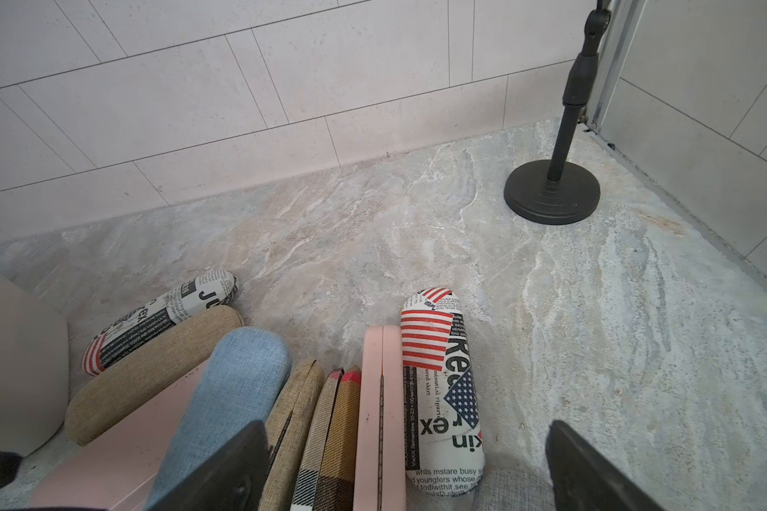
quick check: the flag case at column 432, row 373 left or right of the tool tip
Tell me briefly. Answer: Looks like right.
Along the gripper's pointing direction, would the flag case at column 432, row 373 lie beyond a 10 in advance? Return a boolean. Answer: False
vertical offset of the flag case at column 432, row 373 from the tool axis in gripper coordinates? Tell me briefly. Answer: It's 3.5 in down.
